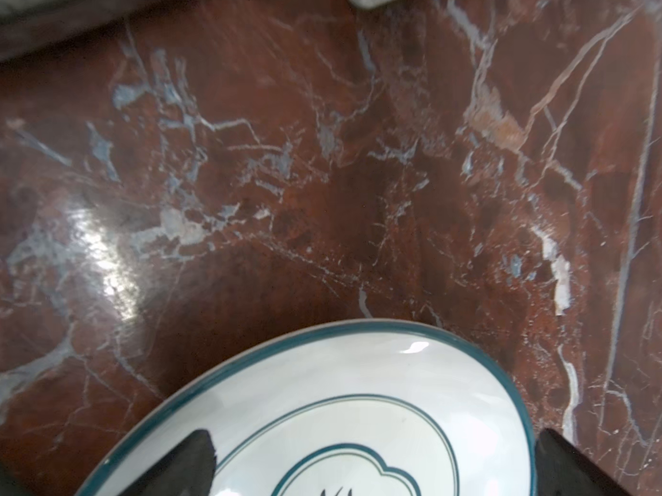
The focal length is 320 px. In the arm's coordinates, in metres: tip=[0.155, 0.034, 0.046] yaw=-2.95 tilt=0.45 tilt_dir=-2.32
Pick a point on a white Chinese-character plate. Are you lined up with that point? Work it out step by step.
White Chinese-character plate: at (367, 424)
Where the gripper would land: (340, 392)
Error right in the picture ~ 0.011 m
Error up in the picture ~ -0.020 m
Picture right, in the arm's axes = (cos(yaw), sin(yaw)) = (cos(-2.95), sin(-2.95)) = (-0.982, -0.190)
Picture up, in the arm's axes = (-sin(yaw), cos(yaw)) = (0.190, -0.982)
Move = error right * picture right + error up * picture up = 0.011 * (-0.982, -0.190) + (-0.020) * (0.190, -0.982) = (-0.015, 0.018) m
Goal = tip + move = (0.155, 0.034) + (-0.015, 0.018) = (0.140, 0.052) m
Length of the move = sqrt((-0.015)**2 + 0.018**2) = 0.023 m
Lined up (within 0.02 m)? 0.023 >= 0.02, so no
